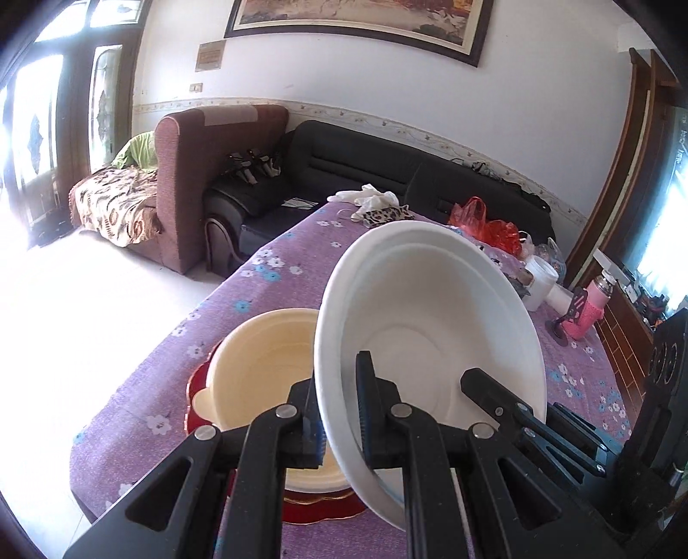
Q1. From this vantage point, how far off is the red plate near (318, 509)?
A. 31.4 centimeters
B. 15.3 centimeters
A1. B

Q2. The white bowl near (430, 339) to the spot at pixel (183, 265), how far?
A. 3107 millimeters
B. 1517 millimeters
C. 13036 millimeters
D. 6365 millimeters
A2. B

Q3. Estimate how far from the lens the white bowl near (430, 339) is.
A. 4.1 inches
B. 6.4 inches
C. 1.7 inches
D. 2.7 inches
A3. B

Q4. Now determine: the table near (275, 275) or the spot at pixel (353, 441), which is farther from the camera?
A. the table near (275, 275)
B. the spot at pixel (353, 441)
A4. A

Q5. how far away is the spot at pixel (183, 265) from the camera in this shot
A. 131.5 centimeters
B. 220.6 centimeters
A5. A

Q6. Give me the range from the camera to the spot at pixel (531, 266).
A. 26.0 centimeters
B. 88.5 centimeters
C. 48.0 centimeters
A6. C

